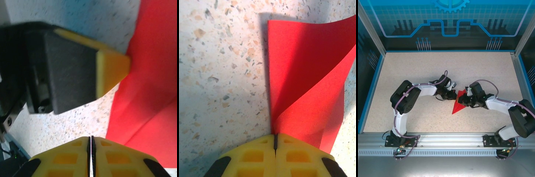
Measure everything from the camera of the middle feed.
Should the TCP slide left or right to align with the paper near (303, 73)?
right
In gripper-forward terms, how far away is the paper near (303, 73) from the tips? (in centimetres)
2.0 centimetres
